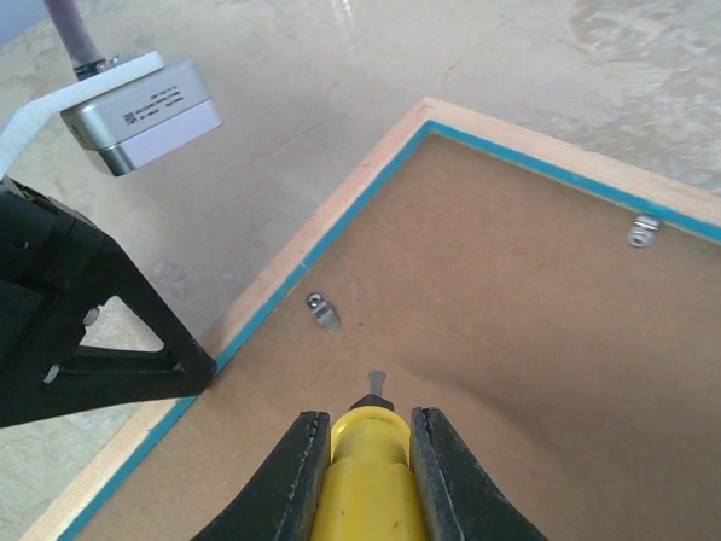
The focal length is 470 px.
Input: Is the spot at (500,373) in excess of 10cm from the lens?
Output: yes
Input: quick q: the spot at (175,469) farther from cam than the spot at (376,79)?
Output: no
Input: the spot at (338,29) or the spot at (696,505) nearer to camera
Output: spot at (696,505)
Input: Need depth of the spot at (519,360) from the camera. I need it in cm.
Output: 19
